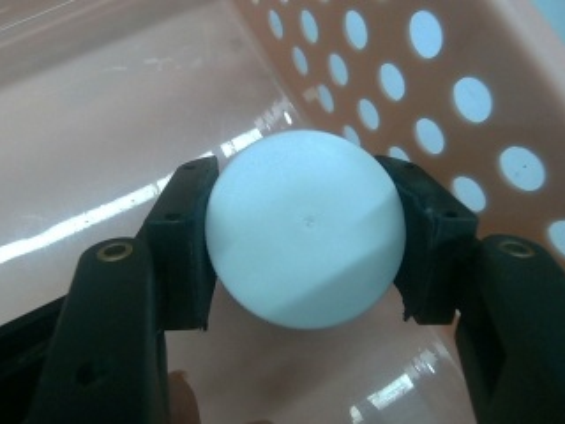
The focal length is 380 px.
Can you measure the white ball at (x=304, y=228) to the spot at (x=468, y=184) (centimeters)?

roughly 3.8 cm

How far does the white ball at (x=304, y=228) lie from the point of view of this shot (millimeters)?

roughly 72 mm

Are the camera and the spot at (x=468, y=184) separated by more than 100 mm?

no

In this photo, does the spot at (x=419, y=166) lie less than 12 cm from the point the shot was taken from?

yes

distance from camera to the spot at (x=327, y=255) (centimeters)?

roughly 7.2 cm

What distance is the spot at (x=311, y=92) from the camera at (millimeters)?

roughly 125 mm

